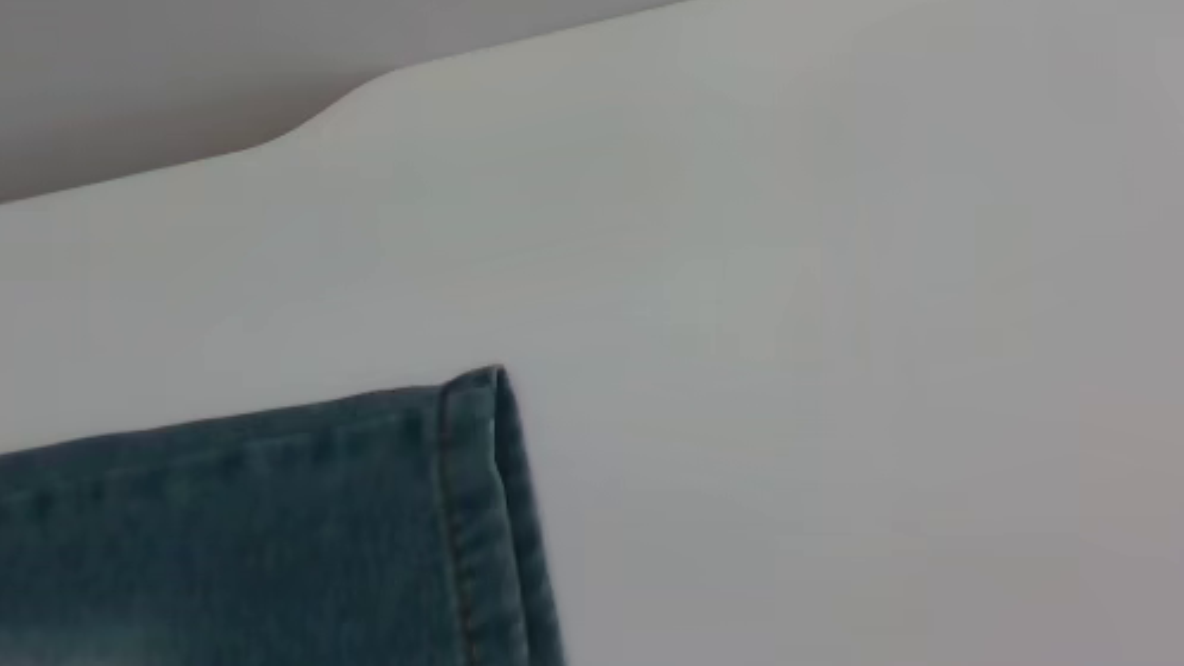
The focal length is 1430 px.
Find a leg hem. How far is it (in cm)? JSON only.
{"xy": [481, 545], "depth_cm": 38.0}
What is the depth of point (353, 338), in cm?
44.6
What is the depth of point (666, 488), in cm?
37.6
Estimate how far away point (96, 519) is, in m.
0.429
